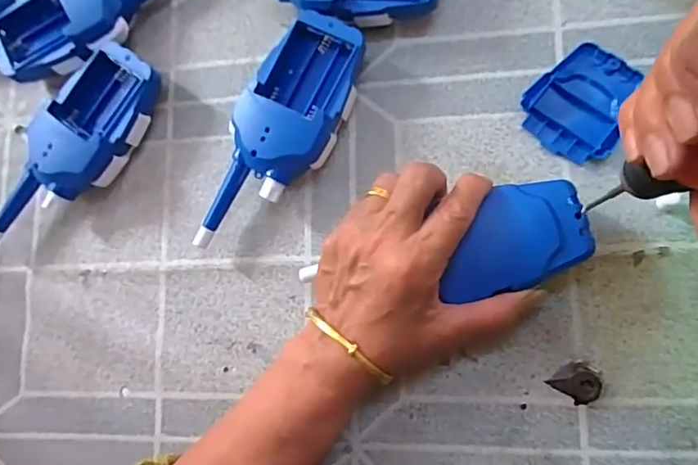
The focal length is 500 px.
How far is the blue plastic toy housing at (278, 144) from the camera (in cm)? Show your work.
Opposite edges: (320, 13), (203, 247)
Actual size ≈ 17.0 cm
Size in pixels = √((320 − 203)² + (247 − 13)²) = 262 px
Distance = focal length × actual size / size in pixels = 500 × 17.0 / 262 = 32.4 cm
